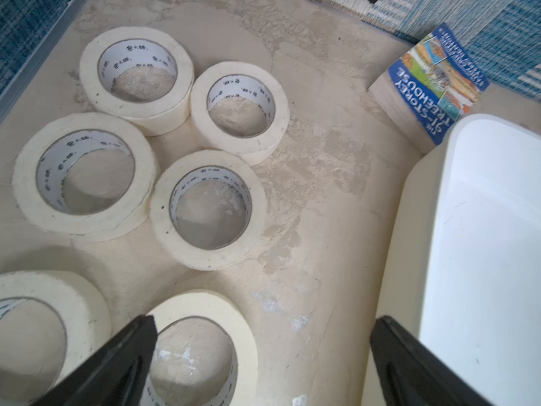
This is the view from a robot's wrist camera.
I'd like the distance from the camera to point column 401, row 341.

8.2 cm

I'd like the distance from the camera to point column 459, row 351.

27.6 cm

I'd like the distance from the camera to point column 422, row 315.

18.2 cm

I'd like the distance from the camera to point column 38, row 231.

22.1 cm

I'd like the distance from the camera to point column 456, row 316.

28.7 cm

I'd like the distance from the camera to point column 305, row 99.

32.8 cm

